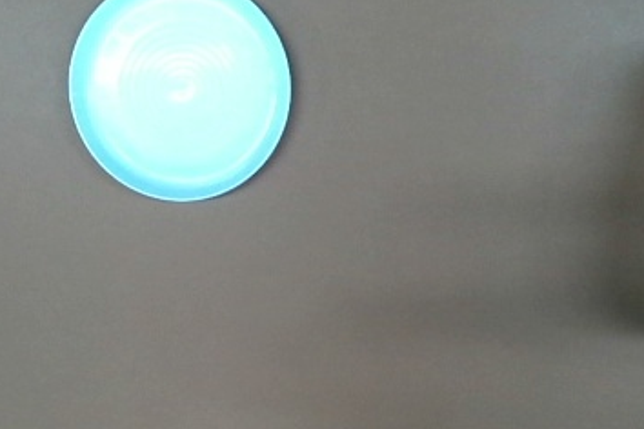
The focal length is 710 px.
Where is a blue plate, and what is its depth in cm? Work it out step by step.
Location: (181, 89)
Opposite edges: (68, 87), (291, 87)
Span in pixels = 291 - 68 = 223 px
Real span: about 18.7 cm
Depth = focal length * real span / span in pixels = 710 * 18.7 / 223 = 59.5 cm
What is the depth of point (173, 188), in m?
0.608
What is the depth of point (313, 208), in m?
0.618
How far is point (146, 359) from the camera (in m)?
0.653
